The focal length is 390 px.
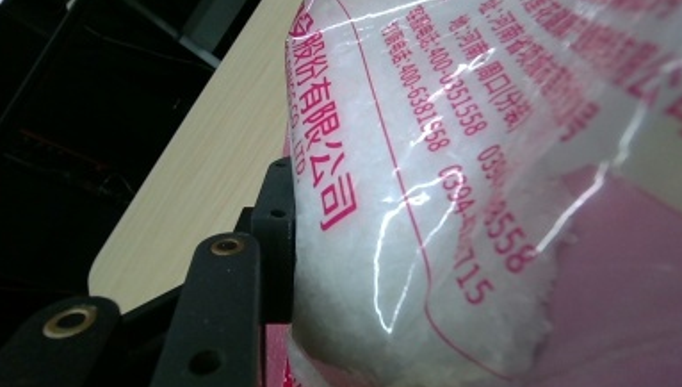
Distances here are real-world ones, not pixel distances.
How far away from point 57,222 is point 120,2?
778 mm

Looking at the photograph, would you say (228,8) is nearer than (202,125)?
No

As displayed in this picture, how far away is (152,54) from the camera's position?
1438mm

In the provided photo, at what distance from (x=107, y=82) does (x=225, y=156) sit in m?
1.26

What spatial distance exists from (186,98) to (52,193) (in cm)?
60.4

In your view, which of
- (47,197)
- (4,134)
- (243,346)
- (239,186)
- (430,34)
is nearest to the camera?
(243,346)

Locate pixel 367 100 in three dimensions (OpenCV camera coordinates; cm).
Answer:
(0.4, -1.4, 5.8)

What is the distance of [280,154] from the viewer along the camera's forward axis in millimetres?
313

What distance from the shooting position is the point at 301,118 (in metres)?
0.06

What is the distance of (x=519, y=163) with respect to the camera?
46 millimetres

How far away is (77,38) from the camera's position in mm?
949

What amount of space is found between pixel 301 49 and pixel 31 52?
5.300 ft

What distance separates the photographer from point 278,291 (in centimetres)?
6.5

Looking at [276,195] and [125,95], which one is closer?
[276,195]

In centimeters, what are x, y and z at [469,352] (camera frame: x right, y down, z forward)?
(1.4, 1.7, 4.3)

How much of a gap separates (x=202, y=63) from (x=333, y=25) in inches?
64.30

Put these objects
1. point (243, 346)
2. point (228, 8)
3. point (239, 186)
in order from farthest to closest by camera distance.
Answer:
point (228, 8), point (239, 186), point (243, 346)

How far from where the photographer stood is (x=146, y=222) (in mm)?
425

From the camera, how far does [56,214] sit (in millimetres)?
1255

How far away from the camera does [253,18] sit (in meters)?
0.46

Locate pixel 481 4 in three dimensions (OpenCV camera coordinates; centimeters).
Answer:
(2.2, -3.0, 6.1)

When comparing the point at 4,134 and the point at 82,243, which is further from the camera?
the point at 82,243

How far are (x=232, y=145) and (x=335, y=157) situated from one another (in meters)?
0.33
